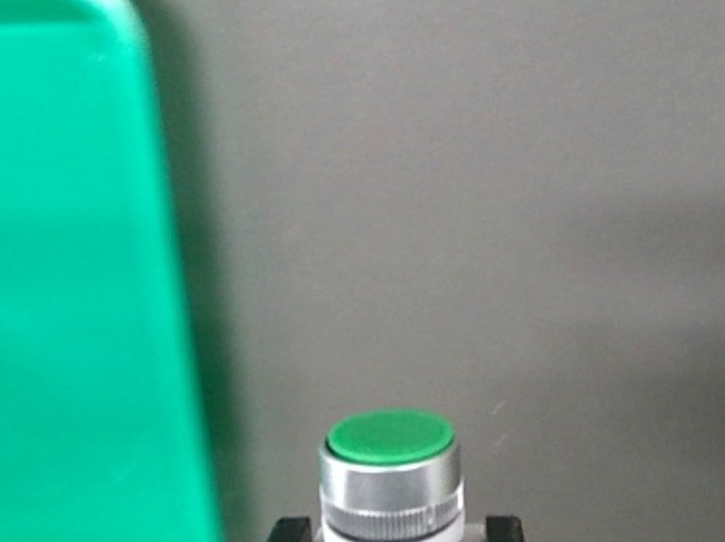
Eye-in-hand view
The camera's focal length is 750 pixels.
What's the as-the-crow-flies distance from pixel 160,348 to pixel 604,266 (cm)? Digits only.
21.4

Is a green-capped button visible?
Yep

